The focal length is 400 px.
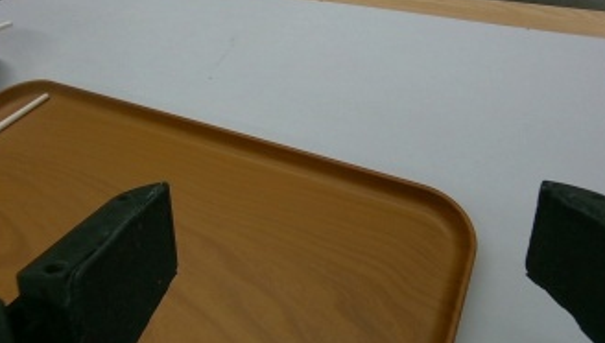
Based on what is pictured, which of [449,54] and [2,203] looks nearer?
[2,203]

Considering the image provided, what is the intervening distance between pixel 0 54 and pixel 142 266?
0.450 metres

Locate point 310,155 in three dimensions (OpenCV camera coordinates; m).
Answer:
(0.005, -0.010, 0.247)

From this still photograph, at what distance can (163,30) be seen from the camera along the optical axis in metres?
0.407

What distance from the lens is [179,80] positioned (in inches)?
13.46

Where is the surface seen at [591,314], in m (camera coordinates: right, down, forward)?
(0.059, 0.029, 0.079)

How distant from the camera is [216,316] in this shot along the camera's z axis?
0.192 meters

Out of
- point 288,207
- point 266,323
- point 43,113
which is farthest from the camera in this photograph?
point 43,113

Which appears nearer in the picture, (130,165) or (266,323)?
(266,323)

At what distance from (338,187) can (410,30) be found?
0.643ft

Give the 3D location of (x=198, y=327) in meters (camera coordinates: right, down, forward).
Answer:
(-0.049, 0.073, 0.189)

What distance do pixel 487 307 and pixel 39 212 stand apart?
26.0cm

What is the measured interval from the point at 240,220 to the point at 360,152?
8.8cm

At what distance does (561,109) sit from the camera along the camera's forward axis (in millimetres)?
267

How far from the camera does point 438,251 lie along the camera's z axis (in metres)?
0.202

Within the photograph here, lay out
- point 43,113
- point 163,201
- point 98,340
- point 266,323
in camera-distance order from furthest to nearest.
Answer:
point 43,113 > point 266,323 > point 163,201 > point 98,340

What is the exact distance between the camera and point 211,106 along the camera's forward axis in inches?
12.26

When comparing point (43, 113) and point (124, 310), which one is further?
point (43, 113)

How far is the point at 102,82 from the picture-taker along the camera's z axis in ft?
1.160

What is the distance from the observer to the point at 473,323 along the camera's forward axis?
178 millimetres

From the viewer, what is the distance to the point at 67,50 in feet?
1.311

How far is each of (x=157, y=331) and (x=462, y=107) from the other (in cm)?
23.4

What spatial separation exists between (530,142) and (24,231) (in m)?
0.314
